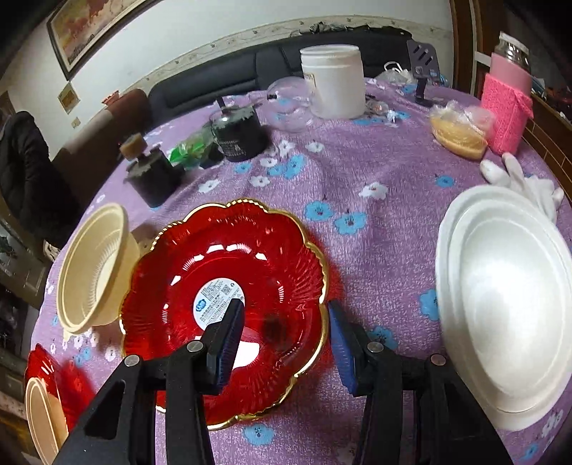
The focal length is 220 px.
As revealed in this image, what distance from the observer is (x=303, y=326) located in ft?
0.40

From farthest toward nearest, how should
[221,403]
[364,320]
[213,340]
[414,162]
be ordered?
[414,162], [364,320], [221,403], [213,340]

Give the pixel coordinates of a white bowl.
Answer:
[508, 304]

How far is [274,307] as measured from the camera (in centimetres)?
14.2

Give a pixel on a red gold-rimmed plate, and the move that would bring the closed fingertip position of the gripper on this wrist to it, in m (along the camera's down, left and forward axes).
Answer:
(250, 272), offset (-0.018, 0.025, 0.030)

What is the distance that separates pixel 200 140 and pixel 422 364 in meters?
0.32

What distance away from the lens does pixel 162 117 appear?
1.13m

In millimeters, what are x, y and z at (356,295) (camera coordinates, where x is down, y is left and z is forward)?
(32, -48, 134)

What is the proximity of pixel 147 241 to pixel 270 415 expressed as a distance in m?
0.20

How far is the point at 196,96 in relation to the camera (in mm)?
1042

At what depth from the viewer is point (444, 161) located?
0.18 meters

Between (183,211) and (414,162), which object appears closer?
(414,162)

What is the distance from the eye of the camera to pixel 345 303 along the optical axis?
13.3 centimetres

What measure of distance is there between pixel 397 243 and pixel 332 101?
213 millimetres

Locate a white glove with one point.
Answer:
(526, 186)

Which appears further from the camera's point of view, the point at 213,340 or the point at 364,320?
the point at 364,320

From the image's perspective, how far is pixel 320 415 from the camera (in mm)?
99

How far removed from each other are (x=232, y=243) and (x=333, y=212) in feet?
0.27

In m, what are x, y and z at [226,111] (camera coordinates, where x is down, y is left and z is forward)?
(-0.166, 0.069, 0.227)

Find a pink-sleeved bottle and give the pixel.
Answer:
[506,104]

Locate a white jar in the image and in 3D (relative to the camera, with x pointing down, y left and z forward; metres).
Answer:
(334, 82), at (-0.207, -0.066, 0.215)

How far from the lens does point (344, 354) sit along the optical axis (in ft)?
0.25
